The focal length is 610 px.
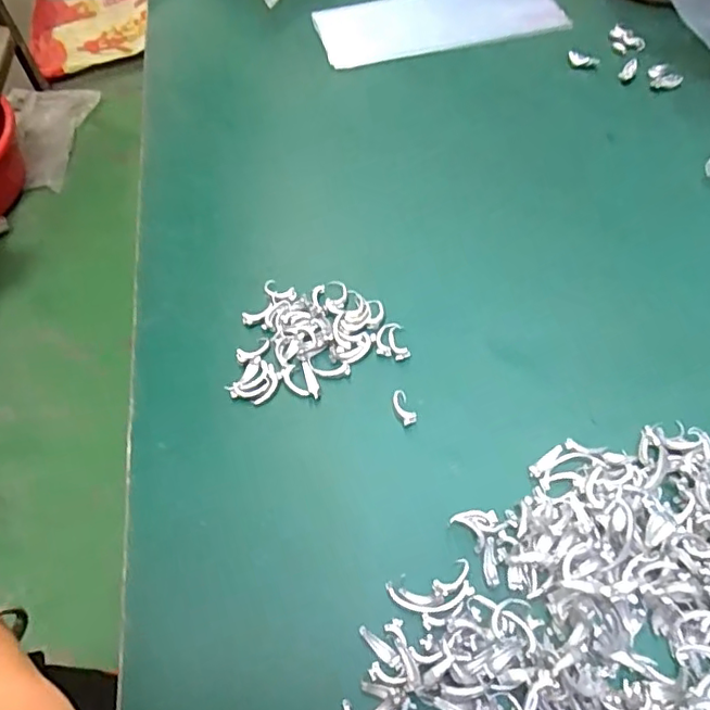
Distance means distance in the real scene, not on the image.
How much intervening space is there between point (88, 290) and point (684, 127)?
1.225 metres

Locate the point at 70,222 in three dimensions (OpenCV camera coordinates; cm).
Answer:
(-65.3, -30.4, 139.5)

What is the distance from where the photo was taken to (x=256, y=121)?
0.443 m

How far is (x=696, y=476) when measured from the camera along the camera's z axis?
28.4cm

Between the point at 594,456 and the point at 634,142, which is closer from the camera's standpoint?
the point at 594,456

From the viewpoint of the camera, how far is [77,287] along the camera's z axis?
1.349 m

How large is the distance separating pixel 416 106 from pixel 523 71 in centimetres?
9.1

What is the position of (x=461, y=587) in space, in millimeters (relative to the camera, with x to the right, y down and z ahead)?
(46, 99, 265)

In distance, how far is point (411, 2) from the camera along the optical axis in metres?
0.503

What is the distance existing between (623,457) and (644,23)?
38.3 centimetres

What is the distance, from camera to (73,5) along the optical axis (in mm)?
1741

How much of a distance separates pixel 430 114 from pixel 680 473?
0.285m

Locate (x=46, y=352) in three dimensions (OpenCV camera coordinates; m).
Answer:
(-0.620, -0.006, 1.228)

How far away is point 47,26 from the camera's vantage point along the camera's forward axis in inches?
68.92

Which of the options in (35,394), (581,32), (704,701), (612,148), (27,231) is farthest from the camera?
(27,231)

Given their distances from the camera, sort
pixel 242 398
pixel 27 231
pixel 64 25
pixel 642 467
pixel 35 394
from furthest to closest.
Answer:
pixel 64 25, pixel 27 231, pixel 35 394, pixel 242 398, pixel 642 467

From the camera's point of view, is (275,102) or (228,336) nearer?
(228,336)

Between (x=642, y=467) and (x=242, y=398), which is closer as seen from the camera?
(x=642, y=467)

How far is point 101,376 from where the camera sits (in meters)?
1.146

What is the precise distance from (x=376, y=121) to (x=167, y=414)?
0.257m

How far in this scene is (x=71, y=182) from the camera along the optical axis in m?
1.423

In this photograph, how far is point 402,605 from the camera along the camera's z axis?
0.857 ft

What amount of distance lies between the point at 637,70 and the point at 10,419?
1151 mm
